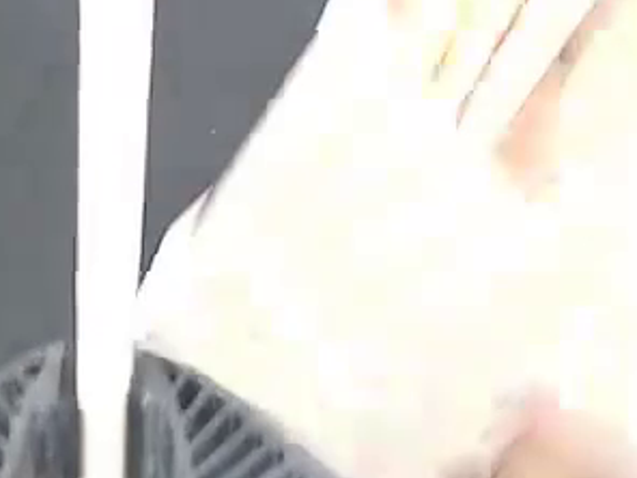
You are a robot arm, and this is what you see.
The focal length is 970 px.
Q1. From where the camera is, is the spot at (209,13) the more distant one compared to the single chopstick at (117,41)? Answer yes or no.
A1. yes

